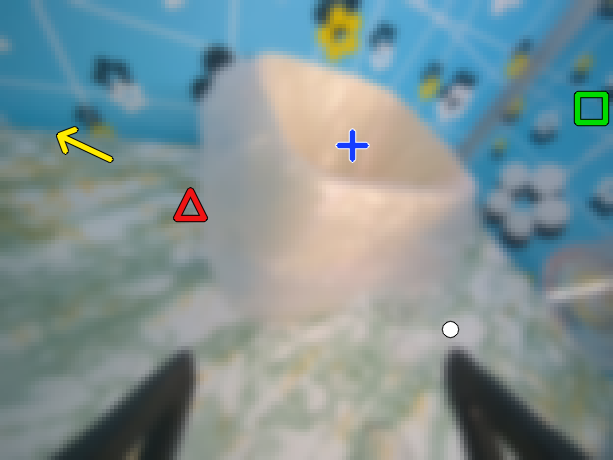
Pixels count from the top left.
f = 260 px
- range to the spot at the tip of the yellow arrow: 441 millimetres
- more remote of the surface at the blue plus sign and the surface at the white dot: The surface at the white dot
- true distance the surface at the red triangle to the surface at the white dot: 519 millimetres
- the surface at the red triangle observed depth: 449 millimetres
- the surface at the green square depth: 570 millimetres
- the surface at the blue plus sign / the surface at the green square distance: 657 millimetres
